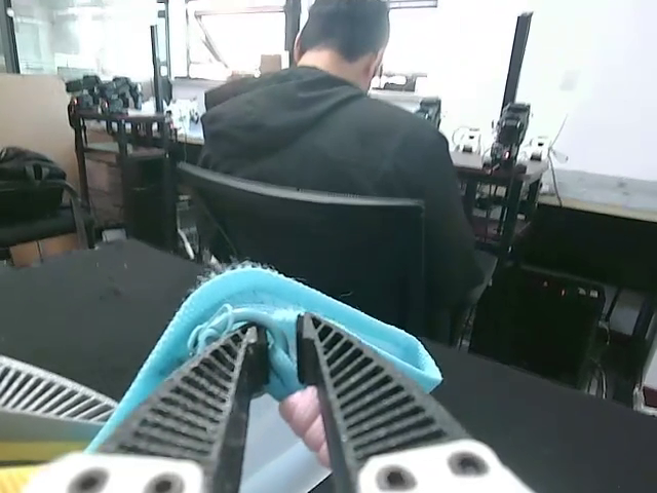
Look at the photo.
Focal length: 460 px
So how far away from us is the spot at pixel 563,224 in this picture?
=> It's roughly 140.4 cm from the lens.
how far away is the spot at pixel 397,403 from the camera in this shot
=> Around 9.8 cm.
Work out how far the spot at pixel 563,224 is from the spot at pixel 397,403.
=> About 149.0 cm apart.
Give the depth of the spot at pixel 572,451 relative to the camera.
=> The camera is 35.9 cm from the spot at pixel 572,451.
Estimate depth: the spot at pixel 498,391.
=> Approximately 42.3 cm.
